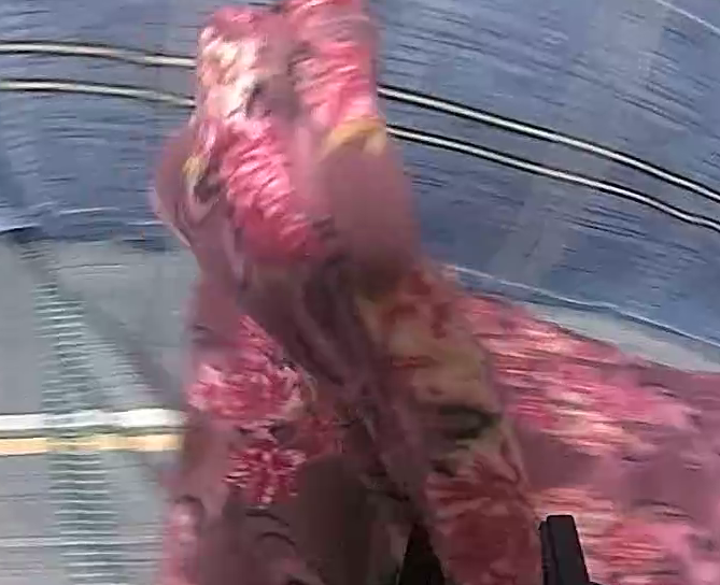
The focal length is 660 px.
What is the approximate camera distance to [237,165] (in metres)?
0.114

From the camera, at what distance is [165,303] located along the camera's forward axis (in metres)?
0.259

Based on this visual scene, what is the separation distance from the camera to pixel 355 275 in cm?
10.0

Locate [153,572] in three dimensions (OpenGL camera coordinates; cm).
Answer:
(-7.4, -9.1, -20.3)

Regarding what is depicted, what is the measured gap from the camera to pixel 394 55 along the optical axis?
21.9 cm

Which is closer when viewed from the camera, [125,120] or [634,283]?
[125,120]

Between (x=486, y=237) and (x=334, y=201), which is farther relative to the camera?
(x=486, y=237)

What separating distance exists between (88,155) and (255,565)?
170 mm

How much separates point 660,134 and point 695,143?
0.054 ft

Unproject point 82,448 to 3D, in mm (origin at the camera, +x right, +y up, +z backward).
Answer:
(-103, -52, -221)

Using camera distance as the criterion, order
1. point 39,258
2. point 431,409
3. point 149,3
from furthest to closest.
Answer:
point 39,258, point 149,3, point 431,409

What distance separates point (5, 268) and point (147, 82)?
0.100 meters

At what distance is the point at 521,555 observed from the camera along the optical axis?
0.302ft

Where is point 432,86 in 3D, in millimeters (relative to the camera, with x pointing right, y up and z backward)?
(23, 73, -226)

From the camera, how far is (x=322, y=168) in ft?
0.345

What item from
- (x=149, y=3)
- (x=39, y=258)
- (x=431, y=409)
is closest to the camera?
(x=431, y=409)

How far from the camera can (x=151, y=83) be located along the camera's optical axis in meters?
0.223

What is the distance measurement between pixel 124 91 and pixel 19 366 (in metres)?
0.107

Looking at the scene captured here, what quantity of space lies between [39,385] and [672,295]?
275 mm

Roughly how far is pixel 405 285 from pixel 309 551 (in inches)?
3.16

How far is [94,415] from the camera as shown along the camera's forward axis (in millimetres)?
227

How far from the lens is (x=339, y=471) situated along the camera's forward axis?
0.518ft

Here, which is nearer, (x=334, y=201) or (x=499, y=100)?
(x=334, y=201)
